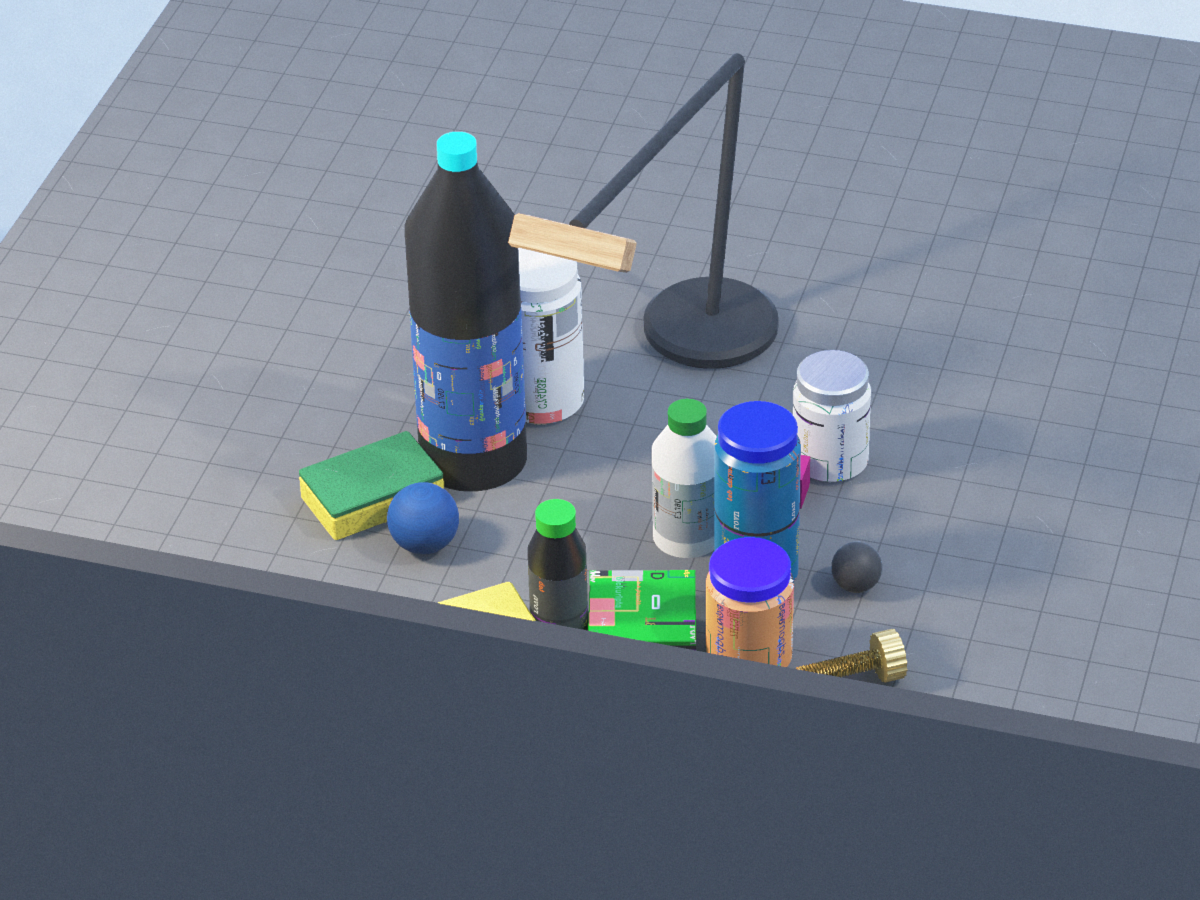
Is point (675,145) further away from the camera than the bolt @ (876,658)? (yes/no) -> Yes.
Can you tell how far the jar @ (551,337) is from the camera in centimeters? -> Somewhere near 294 centimetres.
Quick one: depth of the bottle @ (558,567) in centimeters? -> Looks like 274 centimetres.
